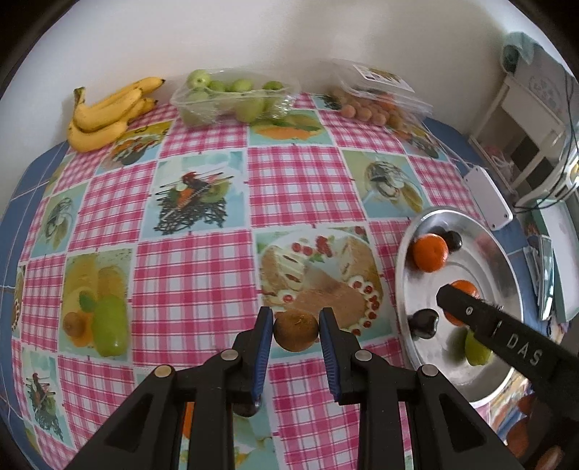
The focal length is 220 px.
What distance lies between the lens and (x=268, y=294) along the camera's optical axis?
185 mm

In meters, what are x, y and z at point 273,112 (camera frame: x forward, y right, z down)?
(0.267, -0.028, -0.200)

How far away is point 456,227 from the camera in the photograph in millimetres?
229

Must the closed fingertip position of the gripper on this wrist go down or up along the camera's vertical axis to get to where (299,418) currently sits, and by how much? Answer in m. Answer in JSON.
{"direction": "down", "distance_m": 0.096}

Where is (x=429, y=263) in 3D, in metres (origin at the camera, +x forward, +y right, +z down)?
(0.191, 0.135, 0.009)

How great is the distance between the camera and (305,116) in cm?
31.4

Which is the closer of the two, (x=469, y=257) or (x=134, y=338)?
(x=134, y=338)

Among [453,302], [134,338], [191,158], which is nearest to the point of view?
[453,302]

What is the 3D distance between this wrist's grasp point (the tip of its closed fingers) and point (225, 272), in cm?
8.5

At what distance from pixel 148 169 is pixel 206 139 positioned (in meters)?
0.09

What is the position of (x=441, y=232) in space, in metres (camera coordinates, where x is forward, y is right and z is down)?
(0.229, 0.182, -0.027)

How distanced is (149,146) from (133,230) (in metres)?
0.15

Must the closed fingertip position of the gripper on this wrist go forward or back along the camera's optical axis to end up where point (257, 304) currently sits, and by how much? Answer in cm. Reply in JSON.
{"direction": "forward", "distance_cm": 5.0}

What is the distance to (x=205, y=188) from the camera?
225 millimetres

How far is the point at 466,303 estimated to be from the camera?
10.8 cm

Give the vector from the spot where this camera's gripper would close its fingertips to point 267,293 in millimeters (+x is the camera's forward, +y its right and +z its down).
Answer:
(55, -22, -2)

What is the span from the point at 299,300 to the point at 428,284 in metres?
0.14

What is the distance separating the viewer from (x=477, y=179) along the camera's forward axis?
0.907 feet

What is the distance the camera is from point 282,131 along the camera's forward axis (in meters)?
0.28

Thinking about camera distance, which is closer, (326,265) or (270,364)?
(270,364)

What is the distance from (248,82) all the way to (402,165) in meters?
0.29

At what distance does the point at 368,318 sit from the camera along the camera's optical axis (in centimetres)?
18.5

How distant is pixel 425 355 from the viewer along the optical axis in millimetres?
172

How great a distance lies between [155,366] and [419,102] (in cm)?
49.3

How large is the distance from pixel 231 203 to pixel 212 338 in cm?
13.4

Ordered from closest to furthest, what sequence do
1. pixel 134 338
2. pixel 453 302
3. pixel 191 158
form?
pixel 453 302, pixel 134 338, pixel 191 158

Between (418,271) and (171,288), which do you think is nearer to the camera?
(171,288)
